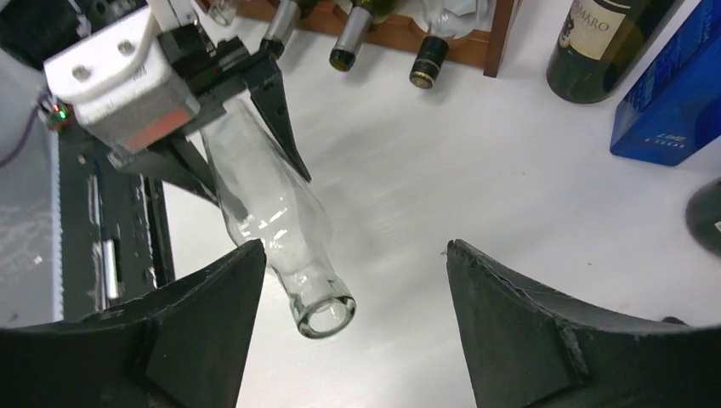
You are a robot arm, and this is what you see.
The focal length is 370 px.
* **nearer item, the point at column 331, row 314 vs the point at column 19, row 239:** The point at column 331, row 314
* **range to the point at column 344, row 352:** 34 cm
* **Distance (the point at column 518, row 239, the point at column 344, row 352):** 19 cm
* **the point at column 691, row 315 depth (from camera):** 30 cm
